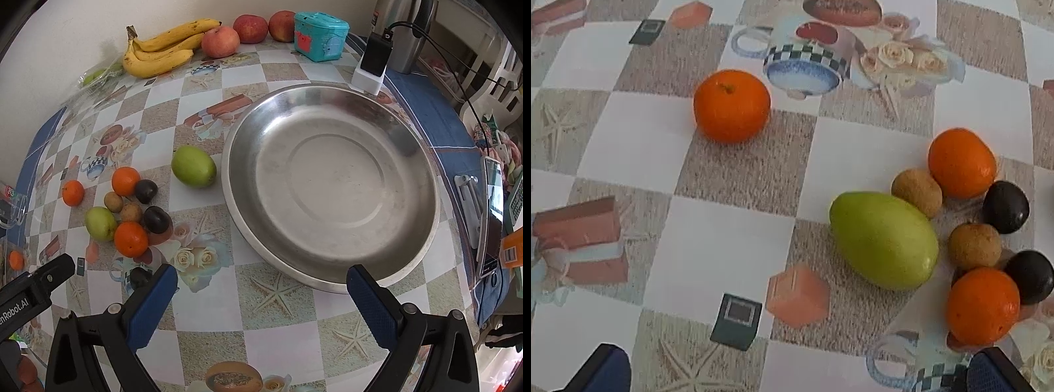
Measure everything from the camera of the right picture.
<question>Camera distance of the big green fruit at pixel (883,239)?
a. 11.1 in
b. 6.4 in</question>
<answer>b. 6.4 in</answer>
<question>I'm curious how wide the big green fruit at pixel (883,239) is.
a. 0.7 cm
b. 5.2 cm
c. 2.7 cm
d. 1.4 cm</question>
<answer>b. 5.2 cm</answer>
